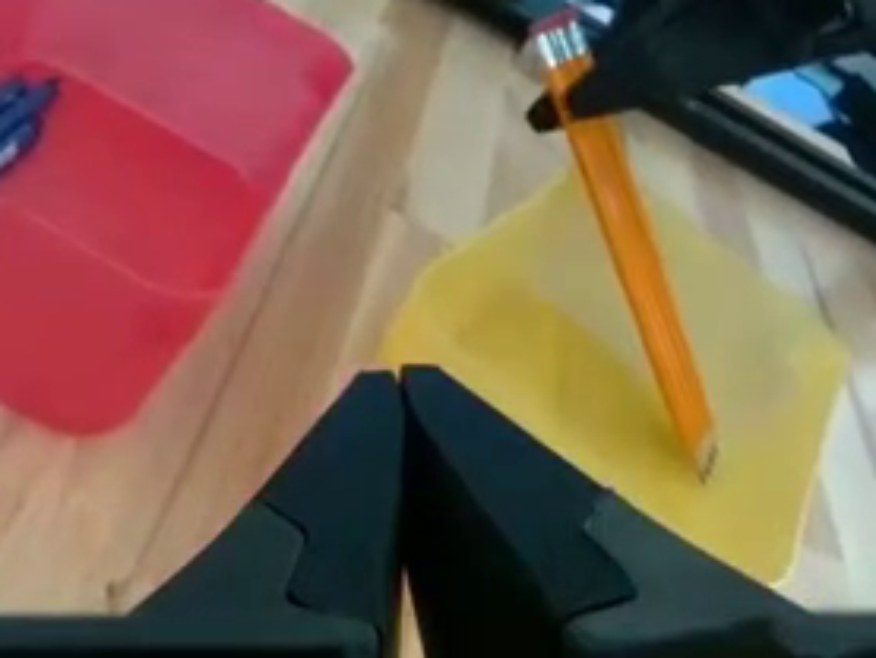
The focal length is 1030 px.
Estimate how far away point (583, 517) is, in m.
0.071
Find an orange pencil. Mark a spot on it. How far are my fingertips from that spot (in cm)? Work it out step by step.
Where the fingertips would meet: pixel (393, 413), depth ~ 11.0 cm
Orange pencil: pixel (558, 36), depth ~ 37.4 cm
Forward = object depth - fingertip depth = 37.4 - 11.0 = 26.4 cm
Right of the fingertips ~ 8.5 cm
Down from the fingertips ~ -9.2 cm
Straight-line distance = sqrt(forward**2 + right**2 + down**2) = sqrt(26.4**2 + 8.5**2 + (-9.2)**2) = 29.2 cm
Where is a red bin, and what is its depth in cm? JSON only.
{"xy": [45, 283], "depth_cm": 25.0}
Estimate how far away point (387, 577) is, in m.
0.065
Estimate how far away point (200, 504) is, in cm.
28.6
